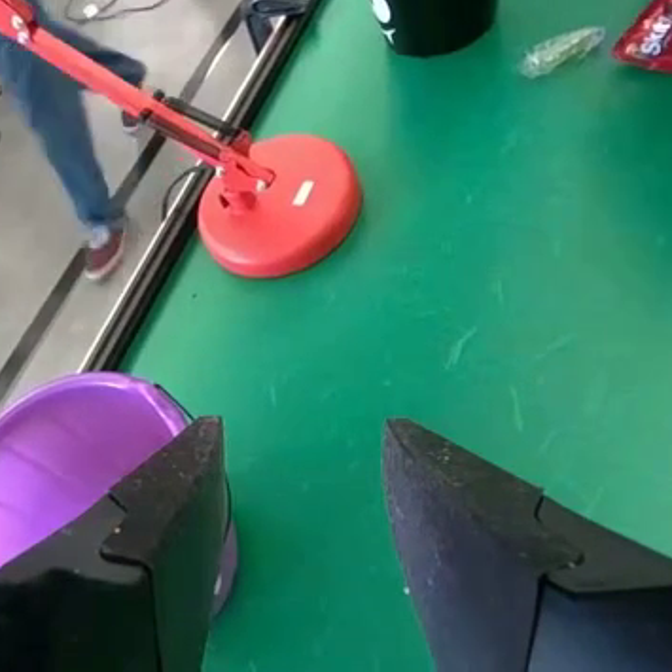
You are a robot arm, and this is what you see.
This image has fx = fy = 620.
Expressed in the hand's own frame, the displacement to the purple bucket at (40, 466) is 14.5 cm to the left, 15.6 cm down and 24.3 cm forward.
